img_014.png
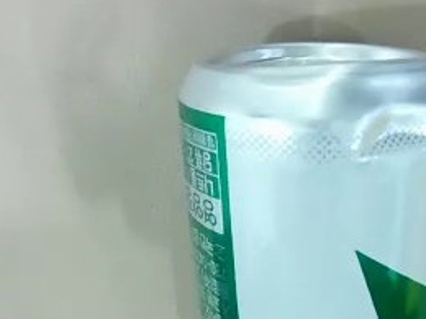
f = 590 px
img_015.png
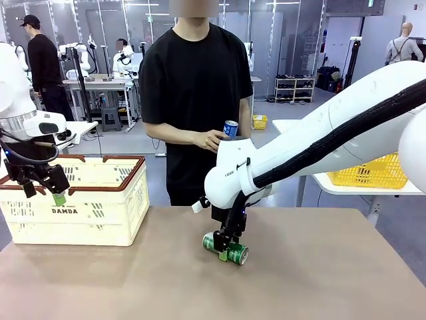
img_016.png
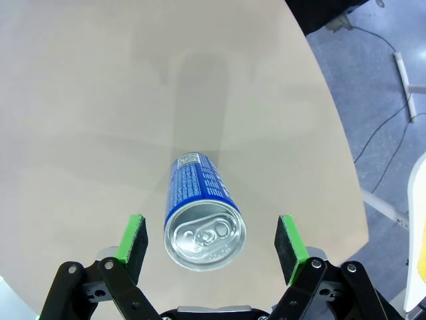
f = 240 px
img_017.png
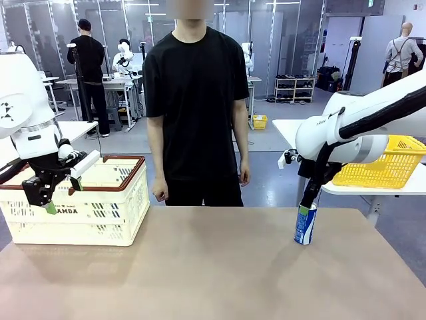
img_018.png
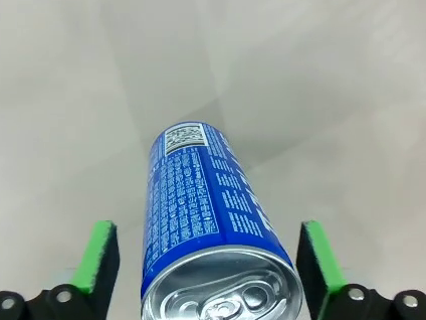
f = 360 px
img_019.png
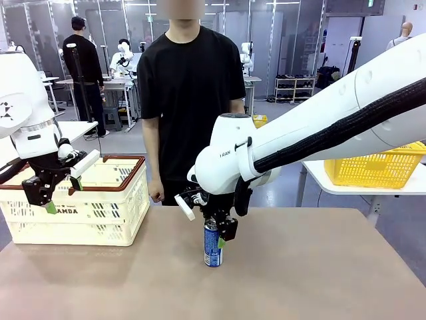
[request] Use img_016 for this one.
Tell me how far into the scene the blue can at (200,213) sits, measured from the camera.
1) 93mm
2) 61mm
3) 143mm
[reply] 3
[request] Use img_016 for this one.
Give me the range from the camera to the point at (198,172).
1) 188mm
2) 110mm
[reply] 1
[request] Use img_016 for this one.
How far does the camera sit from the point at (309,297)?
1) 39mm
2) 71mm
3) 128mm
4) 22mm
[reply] 2
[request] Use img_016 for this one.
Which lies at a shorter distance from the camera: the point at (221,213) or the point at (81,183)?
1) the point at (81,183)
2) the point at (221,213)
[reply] 2
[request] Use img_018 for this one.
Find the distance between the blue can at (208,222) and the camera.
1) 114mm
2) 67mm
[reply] 1
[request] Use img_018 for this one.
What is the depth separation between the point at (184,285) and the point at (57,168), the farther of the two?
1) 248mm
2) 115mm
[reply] 2
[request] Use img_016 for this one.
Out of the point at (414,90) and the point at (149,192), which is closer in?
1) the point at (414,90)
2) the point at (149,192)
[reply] 2
